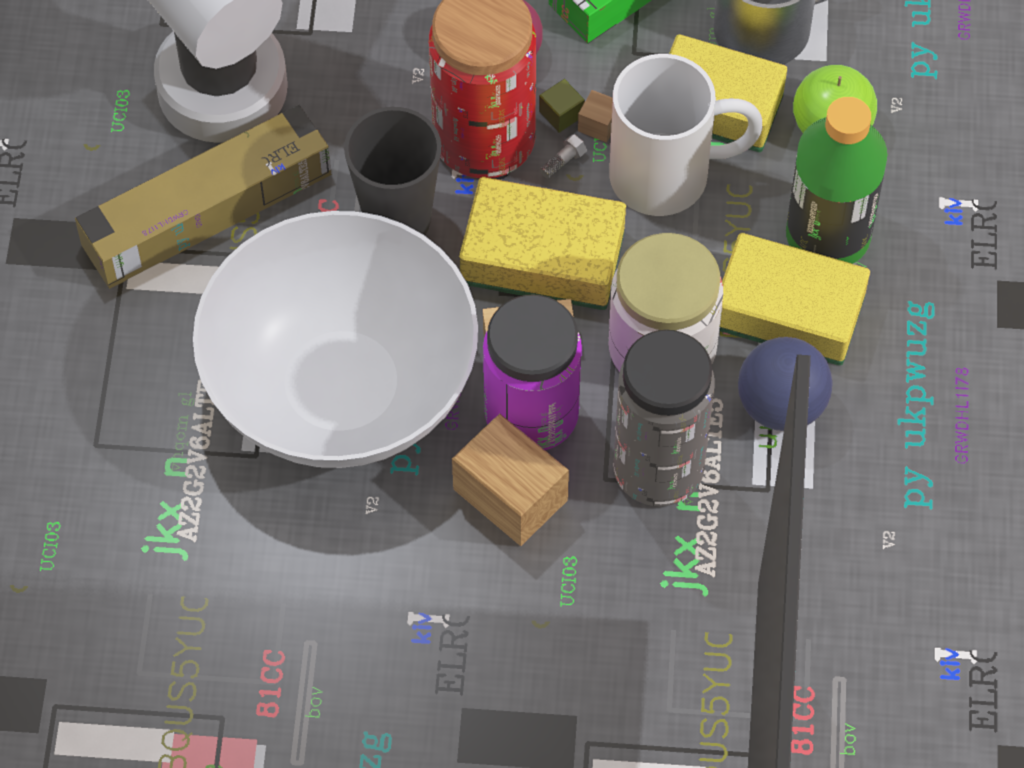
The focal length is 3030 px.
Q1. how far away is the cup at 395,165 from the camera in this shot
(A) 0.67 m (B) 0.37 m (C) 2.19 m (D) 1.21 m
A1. (C) 2.19 m

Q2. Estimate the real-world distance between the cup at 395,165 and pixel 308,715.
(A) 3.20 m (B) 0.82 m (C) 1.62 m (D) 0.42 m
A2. (D) 0.42 m

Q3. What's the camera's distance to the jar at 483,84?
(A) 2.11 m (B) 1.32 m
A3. (A) 2.11 m

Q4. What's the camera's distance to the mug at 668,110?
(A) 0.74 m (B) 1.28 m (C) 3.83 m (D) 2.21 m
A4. (D) 2.21 m

